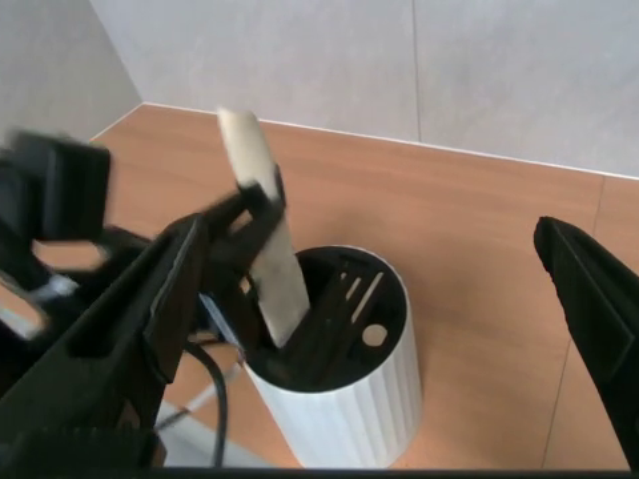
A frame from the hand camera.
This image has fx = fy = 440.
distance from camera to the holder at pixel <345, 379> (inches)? I'd estimate 12.8 inches.
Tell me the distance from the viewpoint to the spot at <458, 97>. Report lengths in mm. Depth: 726 millimeters.
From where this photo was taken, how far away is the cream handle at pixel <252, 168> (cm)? The camera is 32.3 centimeters from the cream handle at pixel <252, 168>.
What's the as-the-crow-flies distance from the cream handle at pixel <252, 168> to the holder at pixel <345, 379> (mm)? Estimated: 174 millimeters.
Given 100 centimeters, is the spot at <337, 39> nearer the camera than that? yes
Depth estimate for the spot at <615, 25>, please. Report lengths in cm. About 53.1 centimeters.
